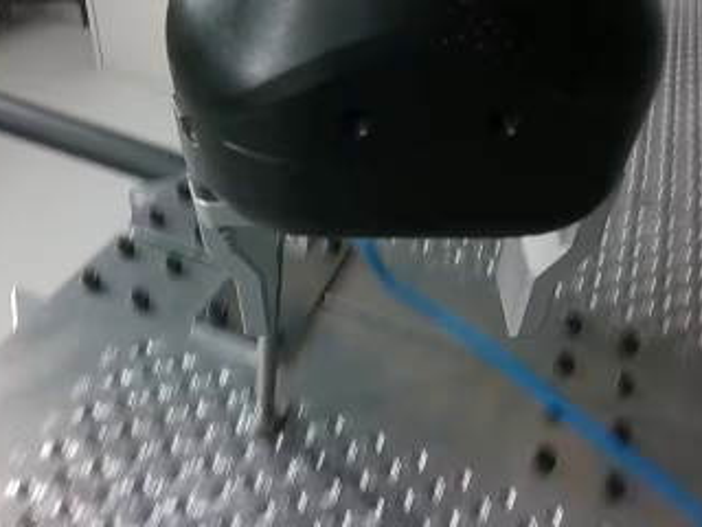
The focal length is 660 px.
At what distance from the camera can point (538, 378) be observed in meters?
0.34

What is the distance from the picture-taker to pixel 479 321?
0.36 meters

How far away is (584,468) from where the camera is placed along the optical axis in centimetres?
29.9

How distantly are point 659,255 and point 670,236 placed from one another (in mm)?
25

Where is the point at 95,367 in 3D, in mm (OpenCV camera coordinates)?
(-120, 49, 310)

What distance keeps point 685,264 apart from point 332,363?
0.24m

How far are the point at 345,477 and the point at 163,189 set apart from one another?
0.22 meters

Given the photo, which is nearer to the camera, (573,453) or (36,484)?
(36,484)

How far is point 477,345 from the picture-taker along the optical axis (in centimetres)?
34.8

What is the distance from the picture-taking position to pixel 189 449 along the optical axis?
28.3 cm

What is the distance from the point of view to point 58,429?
285mm

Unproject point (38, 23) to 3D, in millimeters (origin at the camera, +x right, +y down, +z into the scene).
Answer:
(-956, -734, 2056)

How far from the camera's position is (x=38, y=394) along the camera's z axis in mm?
296

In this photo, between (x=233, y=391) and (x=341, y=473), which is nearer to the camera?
(x=341, y=473)

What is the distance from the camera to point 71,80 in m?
1.83

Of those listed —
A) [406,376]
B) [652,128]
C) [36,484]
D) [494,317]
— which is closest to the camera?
[36,484]

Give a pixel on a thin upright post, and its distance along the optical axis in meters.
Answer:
(266, 380), 0.276 meters

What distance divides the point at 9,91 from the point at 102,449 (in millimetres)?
1769
